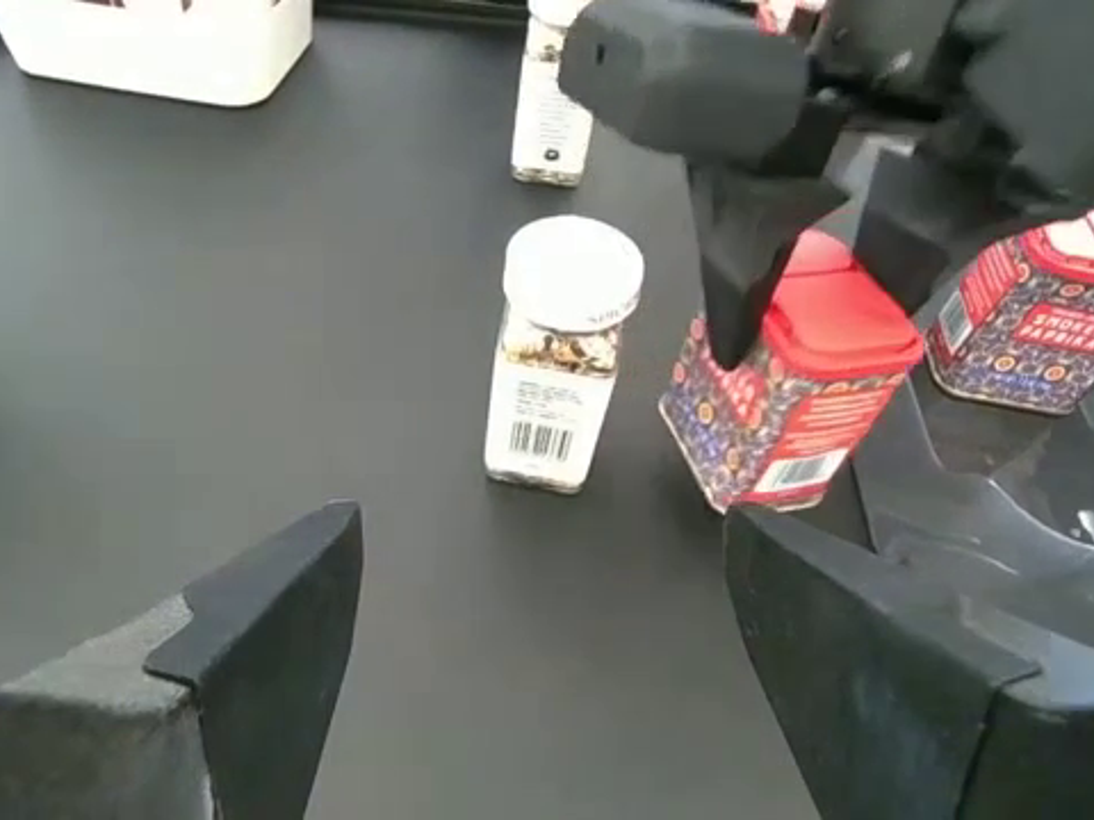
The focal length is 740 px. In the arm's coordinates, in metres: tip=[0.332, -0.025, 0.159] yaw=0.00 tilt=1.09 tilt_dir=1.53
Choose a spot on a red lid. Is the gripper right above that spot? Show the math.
Red lid: pixel (844, 322)
Spot straight below the gripper: below the image
Gap right in the image ≈ 0.107 m
Gap up in the image ≈ 0.115 m
Image right, in the arm's axes = (cos(yaw), sin(yaw)) = (cos(0.00), sin(0.00)) = (1.000, 0.000)
Image up, in the arm's axes = (-sin(yaw), cos(yaw)) = (0.000, 1.000)
Move = gap right × image right + gap up × image up = 0.107 × (1.000, 0.000) + 0.115 × (0.000, 1.000) = (0.107, 0.115) m
Target = tip + move = (0.332, -0.025) + (0.107, 0.115) = (0.439, 0.090) m
Distance to move = √(0.107² + 0.115²) = 0.157 m
Lined up (within 0.02 m)? 0.157 ≥ 0.02, so no
